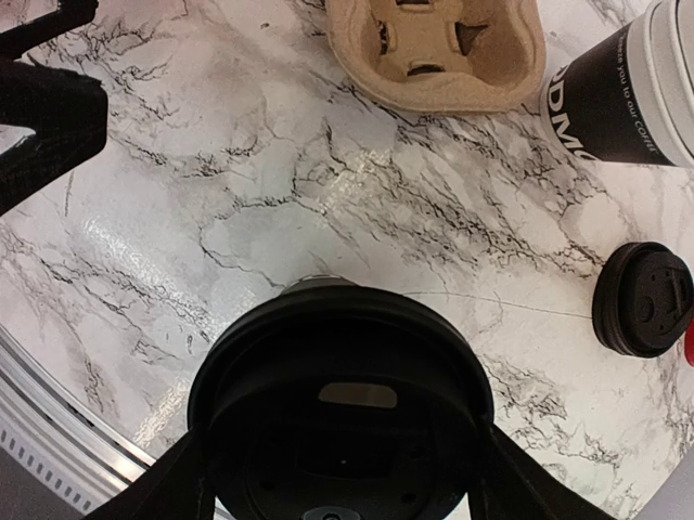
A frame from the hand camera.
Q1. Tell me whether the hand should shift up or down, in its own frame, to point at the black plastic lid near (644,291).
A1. down

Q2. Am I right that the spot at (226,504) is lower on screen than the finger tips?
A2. yes

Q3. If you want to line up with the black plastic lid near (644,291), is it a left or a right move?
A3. right

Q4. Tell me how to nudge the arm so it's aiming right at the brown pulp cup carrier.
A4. right: 5.4 centimetres, then up: 10.7 centimetres

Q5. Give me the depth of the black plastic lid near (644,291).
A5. 20.1 centimetres

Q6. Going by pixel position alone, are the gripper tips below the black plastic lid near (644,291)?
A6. yes

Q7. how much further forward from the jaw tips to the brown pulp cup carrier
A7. 14.7 centimetres

